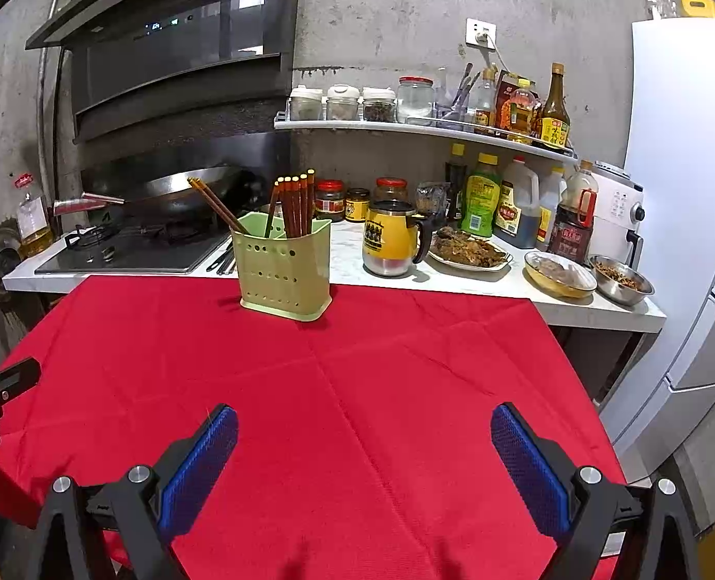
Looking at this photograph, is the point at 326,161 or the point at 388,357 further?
the point at 326,161

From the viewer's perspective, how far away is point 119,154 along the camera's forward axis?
2.785 feet

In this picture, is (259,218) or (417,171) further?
(417,171)

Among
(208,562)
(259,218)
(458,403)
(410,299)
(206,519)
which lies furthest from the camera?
(410,299)

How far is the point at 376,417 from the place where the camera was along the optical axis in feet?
1.061

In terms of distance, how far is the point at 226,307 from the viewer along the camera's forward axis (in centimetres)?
49.1

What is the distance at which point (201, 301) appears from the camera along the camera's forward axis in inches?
19.93

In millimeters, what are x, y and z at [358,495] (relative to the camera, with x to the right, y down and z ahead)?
(0, 183, 242)

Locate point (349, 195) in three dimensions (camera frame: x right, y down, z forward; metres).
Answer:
(-0.023, -0.268, 0.877)

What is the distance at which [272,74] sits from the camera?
28.47 inches

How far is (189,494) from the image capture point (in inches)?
2.52

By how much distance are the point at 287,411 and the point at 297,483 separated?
0.292ft

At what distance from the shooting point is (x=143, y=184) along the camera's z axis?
77.7 cm

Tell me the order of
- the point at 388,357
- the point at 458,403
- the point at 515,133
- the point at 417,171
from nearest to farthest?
the point at 458,403 < the point at 388,357 < the point at 515,133 < the point at 417,171

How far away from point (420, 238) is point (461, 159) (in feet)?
1.407

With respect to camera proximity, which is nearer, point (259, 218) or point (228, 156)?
point (259, 218)

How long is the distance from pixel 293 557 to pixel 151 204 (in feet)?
2.359

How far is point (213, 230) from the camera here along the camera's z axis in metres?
0.784

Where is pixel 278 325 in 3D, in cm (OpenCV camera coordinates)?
(-11.7, 5.2, 45.7)

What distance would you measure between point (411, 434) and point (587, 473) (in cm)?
26.7

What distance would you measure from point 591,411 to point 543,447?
14.37 inches

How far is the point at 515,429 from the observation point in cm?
8.5

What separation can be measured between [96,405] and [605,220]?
111.2 centimetres
